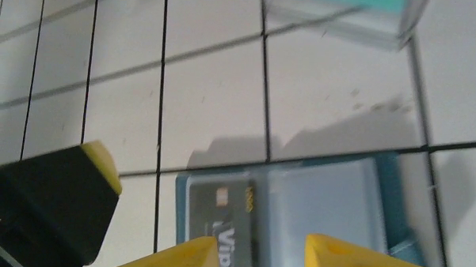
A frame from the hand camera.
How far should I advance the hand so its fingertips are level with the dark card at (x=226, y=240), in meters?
0.091 meters

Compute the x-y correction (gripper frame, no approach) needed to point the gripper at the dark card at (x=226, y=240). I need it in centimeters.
Left by 2.1 centimeters; down by 8.6 centimeters

